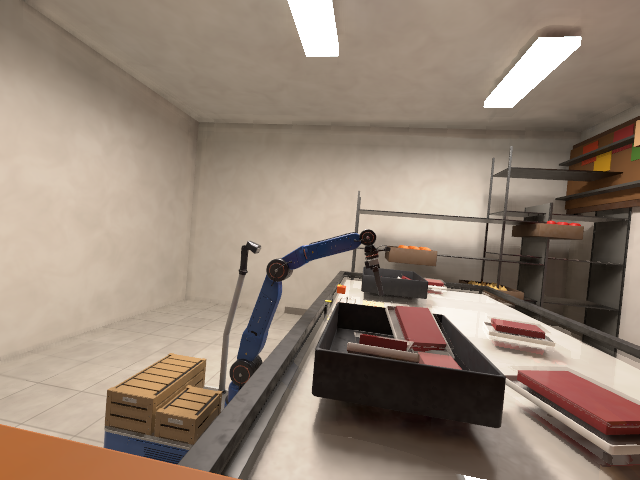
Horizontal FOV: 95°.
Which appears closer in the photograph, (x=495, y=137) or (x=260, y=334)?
(x=260, y=334)

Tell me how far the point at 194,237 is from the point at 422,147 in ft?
13.512

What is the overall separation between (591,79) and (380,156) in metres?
2.485

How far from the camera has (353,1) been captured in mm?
2235

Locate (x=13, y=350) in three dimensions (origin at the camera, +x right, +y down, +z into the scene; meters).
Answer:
(-2.813, 1.014, 2.689)

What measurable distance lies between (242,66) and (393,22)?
5.595ft

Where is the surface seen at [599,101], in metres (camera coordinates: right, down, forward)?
(3.204, -1.588, 3.359)

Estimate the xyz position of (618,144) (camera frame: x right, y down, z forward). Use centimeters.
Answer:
(335.0, -107.2, 328.9)

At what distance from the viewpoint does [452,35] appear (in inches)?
98.68

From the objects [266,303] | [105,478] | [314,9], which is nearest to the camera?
[105,478]

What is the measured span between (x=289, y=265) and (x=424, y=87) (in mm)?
2990

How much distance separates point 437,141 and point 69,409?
201.46 inches

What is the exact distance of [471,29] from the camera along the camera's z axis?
2.419m

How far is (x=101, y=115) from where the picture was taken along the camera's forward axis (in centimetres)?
334.1

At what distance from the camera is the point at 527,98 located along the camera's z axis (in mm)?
3428

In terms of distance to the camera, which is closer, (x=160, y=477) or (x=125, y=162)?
(x=160, y=477)

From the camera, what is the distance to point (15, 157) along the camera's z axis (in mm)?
2575

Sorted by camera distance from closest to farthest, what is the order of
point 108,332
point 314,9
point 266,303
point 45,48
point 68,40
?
point 266,303
point 314,9
point 45,48
point 68,40
point 108,332

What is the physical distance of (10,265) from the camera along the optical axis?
8.559ft

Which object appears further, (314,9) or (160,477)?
(314,9)

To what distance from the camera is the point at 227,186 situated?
5.090 metres

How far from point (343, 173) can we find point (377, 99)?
50.60 inches

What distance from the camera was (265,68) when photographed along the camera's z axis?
3.269 m
